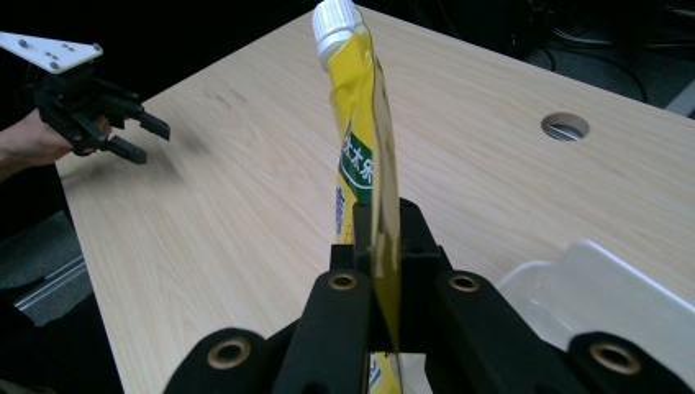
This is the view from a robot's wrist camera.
farther of the surface at (49,89) and the surface at (122,365): surface at (49,89)
the surface at (263,291) depth from viewpoint (m): 0.350
distance from the surface at (135,242) to the surface at (118,245) (m): 0.021
the surface at (118,245) camera range (m): 0.425
lens-to-surface at (90,240) distance (m): 0.439
the surface at (49,89) ↔ the surface at (90,240) distance (m): 0.181
the surface at (135,242) distance from lens (m): 0.424
